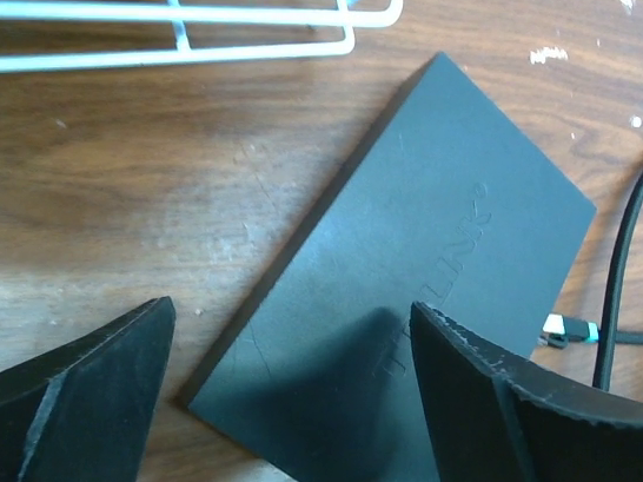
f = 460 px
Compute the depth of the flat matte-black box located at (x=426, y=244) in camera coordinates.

The camera is 16.6cm from the flat matte-black box located at (x=426, y=244).

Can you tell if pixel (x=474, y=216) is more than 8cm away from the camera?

yes

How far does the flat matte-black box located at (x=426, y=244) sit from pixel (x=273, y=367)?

About 6.9cm, straight-line.

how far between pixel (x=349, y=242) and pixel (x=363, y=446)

My estimate is 6.6cm.

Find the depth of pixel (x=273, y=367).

Its depth is about 14.0cm.

